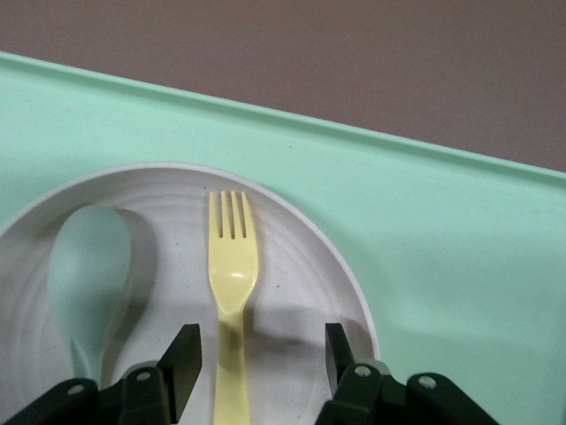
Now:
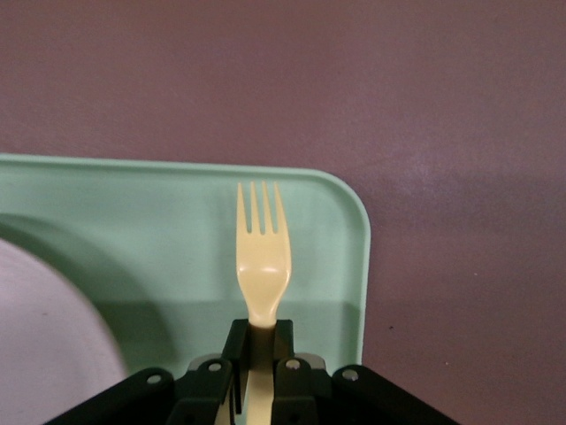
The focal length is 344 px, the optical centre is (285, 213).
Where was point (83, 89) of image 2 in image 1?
[370, 74]
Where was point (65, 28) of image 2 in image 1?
[365, 18]
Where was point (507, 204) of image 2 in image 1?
out of view
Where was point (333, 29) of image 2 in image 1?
out of view
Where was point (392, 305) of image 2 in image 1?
out of view
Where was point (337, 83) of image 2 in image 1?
out of view
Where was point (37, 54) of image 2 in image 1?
[336, 37]
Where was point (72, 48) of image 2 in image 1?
[367, 35]
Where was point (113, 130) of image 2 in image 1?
[390, 115]
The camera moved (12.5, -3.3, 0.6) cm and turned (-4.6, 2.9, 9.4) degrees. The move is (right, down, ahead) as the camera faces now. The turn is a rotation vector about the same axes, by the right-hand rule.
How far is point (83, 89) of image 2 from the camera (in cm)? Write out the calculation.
Match in image 1: (370, 74)
Lens distortion: small
Corrected for the turn = (370, 74) rotated by (4.6, -2.9, -9.4) degrees = (328, 31)
Parallax in x = 328 − 83 = 245 px
Pixels from centre = 328 − 285 = 43 px
Depth = (focal length × move right − pixels from centre × move ahead) / parallax = (344 × 12.5 − 43 × 0.6) / 245 = (4300 − 25.8) / 245 = 4274.2 / 245 = 17.4 cm
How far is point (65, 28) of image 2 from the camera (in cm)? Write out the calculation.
Match in image 1: (365, 18)
Lens distortion: small
Corrected for the turn = (365, 18) rotated by (4.6, -2.9, -9.4) degrees = (314, -28)
Parallax in x = 314 − 65 = 249 px
Pixels from centre = 314 − 285 = 29 px
Depth = (focal length × move right − pixels from centre × move ahead) / parallax = (344 × 12.5 − 29 × 0.6) / 249 = (4300 − 17.4) / 249 = 4282.6 / 249 = 17.2 cm
